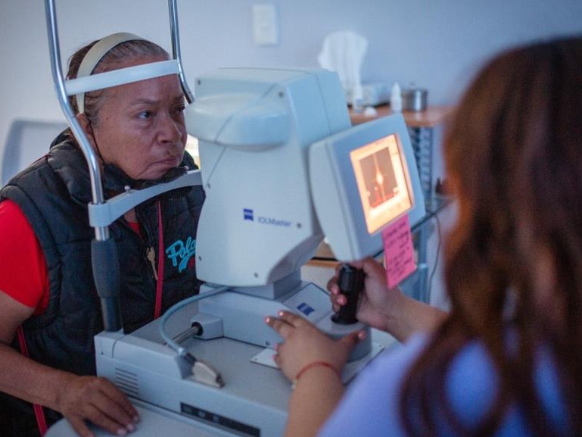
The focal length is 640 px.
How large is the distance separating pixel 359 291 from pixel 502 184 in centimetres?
44

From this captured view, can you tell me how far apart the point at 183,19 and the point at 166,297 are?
171cm

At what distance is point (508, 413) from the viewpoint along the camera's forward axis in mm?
540

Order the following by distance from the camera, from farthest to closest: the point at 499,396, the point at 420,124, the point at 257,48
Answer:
the point at 257,48
the point at 420,124
the point at 499,396

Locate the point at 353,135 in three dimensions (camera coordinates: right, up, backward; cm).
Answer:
(8, 11, -87)

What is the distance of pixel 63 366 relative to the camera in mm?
1169

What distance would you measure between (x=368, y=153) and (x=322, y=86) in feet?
0.39

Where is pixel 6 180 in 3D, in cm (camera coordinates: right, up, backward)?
(-155, 21, -346)

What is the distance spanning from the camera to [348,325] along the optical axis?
0.95 m

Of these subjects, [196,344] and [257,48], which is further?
[257,48]

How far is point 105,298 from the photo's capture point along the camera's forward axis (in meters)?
0.99

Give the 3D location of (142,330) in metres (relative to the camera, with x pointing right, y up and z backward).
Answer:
(-0.24, -0.18, -1.05)

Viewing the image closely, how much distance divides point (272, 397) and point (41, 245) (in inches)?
19.9

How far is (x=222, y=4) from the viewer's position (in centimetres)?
257

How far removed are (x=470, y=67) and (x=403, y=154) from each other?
36cm

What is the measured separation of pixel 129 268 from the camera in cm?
119

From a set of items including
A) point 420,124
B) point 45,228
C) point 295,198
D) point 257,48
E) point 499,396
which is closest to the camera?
point 499,396

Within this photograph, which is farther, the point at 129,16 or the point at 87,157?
the point at 129,16

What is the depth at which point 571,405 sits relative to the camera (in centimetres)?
53

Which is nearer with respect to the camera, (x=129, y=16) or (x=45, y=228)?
(x=45, y=228)

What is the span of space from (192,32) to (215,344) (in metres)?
1.93

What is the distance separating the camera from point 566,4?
211cm

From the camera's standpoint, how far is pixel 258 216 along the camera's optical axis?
0.92 meters
